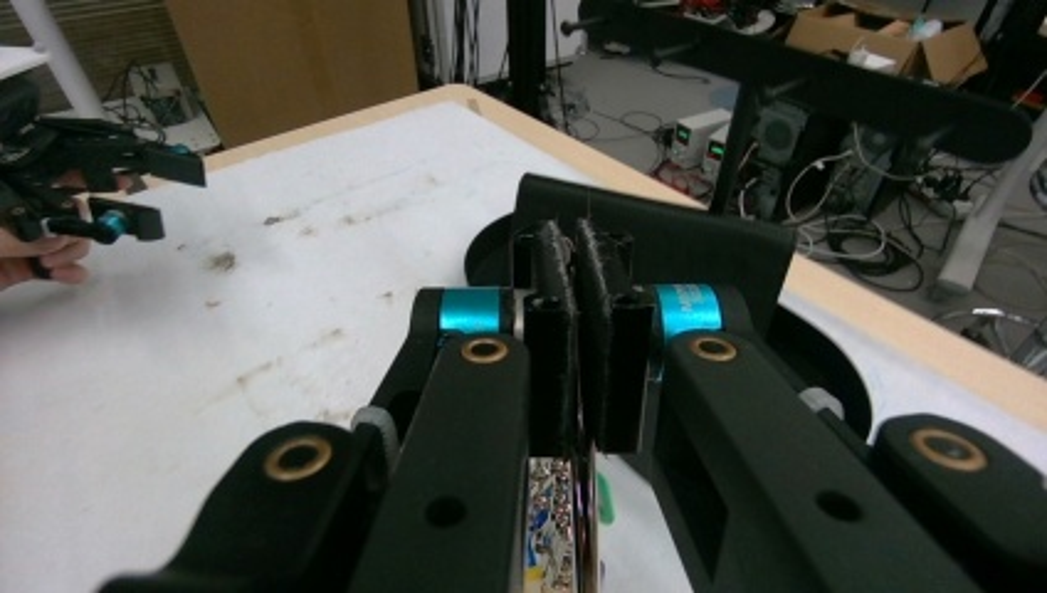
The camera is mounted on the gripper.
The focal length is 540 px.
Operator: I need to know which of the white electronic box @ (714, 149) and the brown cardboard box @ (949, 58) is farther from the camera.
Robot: The brown cardboard box.
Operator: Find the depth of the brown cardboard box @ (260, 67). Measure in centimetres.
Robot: 170.5 cm.
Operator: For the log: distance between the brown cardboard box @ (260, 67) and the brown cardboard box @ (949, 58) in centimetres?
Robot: 245.8 cm.
